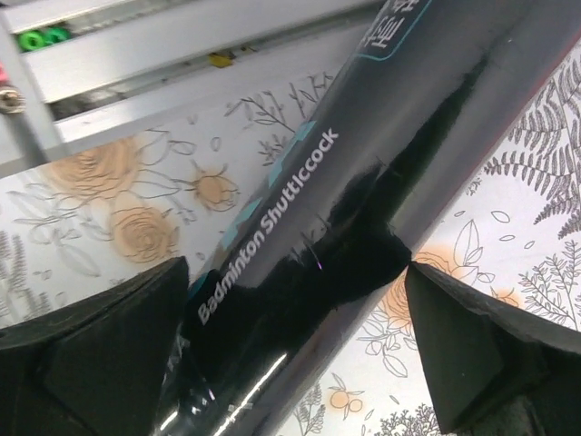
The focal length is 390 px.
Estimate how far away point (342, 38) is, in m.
0.177
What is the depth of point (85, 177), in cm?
16.9
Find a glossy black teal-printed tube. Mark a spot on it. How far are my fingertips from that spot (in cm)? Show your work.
Where the fingertips would meet: pixel (295, 271), depth: about 14.9 cm
Glossy black teal-printed tube: pixel (448, 68), depth: about 11.6 cm
Ahead = object depth - fingertip depth = 11.6 - 14.9 = -3.3 cm
Right of the fingertips: about 4.6 cm
Down from the fingertips: about -6.5 cm
Distance = sqrt(ahead^2 + right^2 + down^2) = sqrt((-3.3)^2 + 4.6^2 + (-6.5)^2) = 8.6 cm
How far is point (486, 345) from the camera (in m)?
0.086
